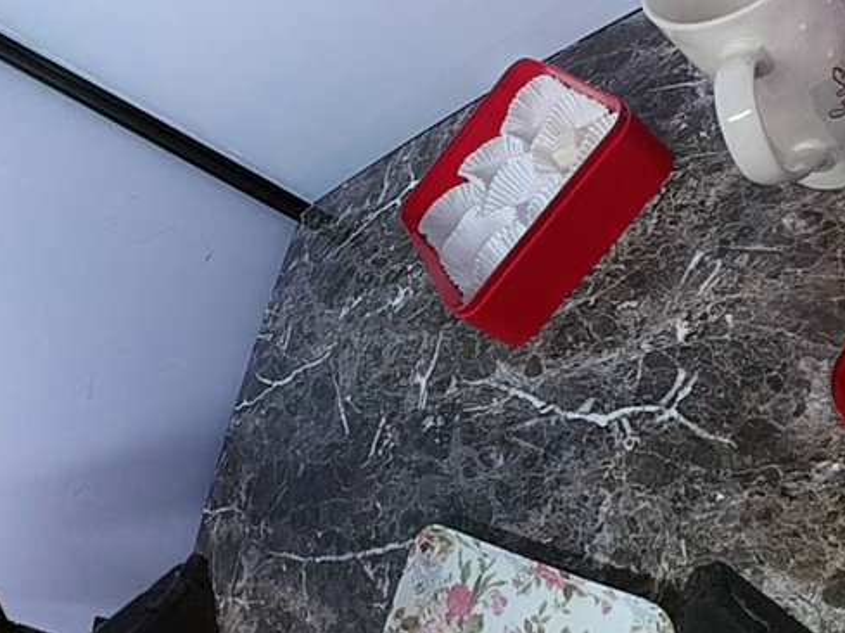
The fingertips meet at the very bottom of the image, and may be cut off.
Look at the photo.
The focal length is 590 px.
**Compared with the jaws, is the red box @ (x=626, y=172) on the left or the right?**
right

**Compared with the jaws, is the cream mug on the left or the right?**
right

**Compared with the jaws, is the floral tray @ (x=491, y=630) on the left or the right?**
right

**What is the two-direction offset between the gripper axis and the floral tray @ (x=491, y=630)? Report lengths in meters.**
right: 0.026 m, down: 0.231 m

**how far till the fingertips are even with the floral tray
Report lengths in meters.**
around 0.144 m

